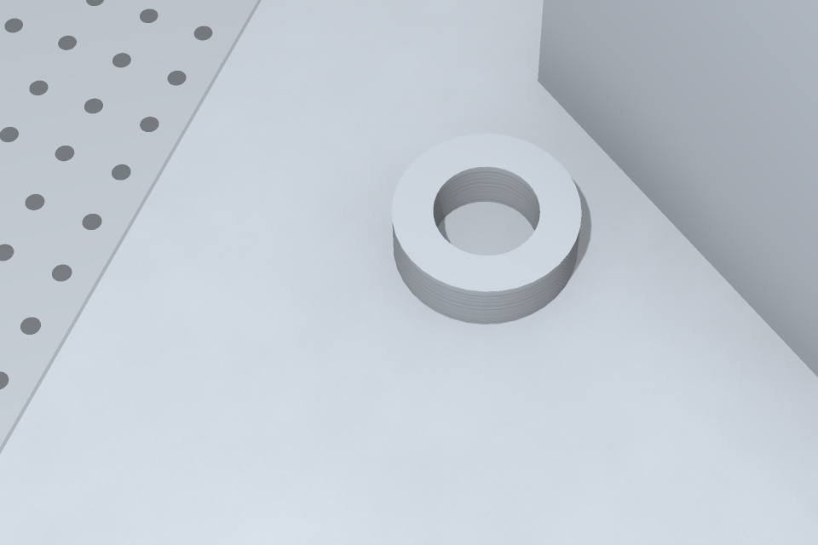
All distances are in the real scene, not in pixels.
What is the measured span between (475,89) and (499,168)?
4.9 cm

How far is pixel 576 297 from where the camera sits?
56.3 centimetres

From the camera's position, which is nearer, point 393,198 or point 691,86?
point 691,86

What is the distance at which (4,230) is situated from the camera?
150.1 cm

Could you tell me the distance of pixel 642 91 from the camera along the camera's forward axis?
1.797 feet

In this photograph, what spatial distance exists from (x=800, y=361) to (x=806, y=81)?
0.365ft

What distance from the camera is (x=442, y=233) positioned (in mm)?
576

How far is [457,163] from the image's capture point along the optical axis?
56.6cm

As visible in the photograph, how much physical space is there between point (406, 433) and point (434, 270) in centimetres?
4.9

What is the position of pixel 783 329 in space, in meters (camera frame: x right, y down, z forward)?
(0.111, 0.017, 0.550)

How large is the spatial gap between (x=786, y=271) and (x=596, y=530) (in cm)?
9.2

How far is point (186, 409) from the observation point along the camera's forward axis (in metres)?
0.55

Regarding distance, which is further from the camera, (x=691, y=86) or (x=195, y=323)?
(x=195, y=323)

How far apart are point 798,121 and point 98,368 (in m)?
0.22

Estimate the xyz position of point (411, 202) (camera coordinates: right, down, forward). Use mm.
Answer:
(1, -21, 559)

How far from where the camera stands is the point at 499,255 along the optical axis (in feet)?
1.80

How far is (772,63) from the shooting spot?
478 millimetres

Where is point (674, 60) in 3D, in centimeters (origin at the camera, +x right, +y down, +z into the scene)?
(7.4, -5.9, 52.1)

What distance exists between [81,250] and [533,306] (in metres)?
0.98

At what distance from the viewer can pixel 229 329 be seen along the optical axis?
55.9cm
